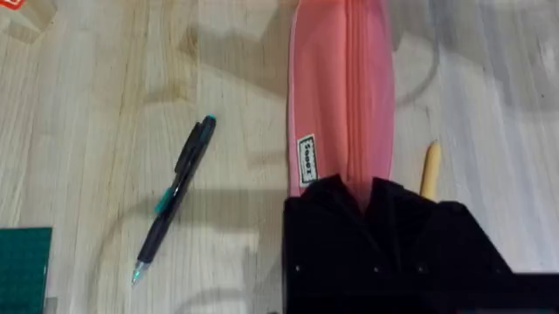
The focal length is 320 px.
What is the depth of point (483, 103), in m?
0.300
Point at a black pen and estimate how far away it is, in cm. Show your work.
Position in the image: (193, 152)
Edges: (132, 282), (210, 115)
Size in the image = sqrt((210 - 132)**2 + (282 - 115)**2) = 184 px
Real size ~ 14.7 cm
Distance = focal length * real size / size in the image = 320 * 14.7 / 184 = 25.6 cm
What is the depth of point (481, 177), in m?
0.284
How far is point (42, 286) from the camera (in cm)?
24.2
